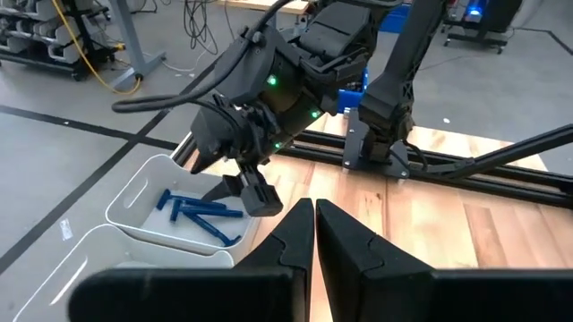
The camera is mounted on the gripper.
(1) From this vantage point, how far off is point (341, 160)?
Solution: Roughly 577mm from the viewpoint.
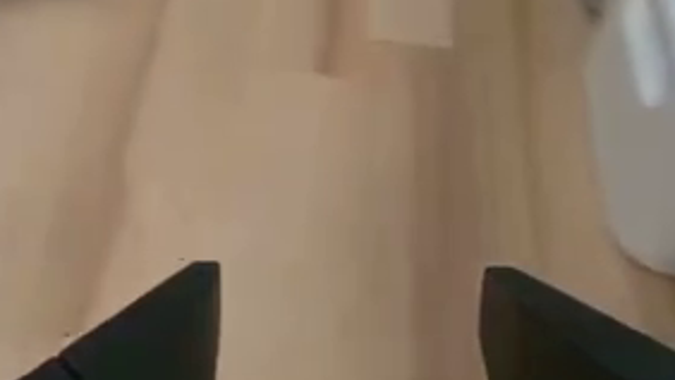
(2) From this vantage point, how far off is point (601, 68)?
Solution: Roughly 328mm from the viewpoint.
